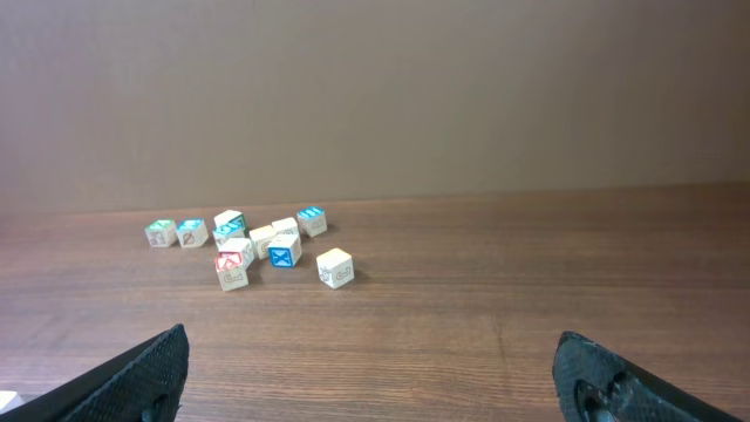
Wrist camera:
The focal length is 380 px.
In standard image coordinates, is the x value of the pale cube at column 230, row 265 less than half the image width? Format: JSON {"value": "yes"}
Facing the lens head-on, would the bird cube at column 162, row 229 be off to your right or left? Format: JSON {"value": "right"}
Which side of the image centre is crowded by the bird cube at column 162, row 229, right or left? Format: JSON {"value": "left"}
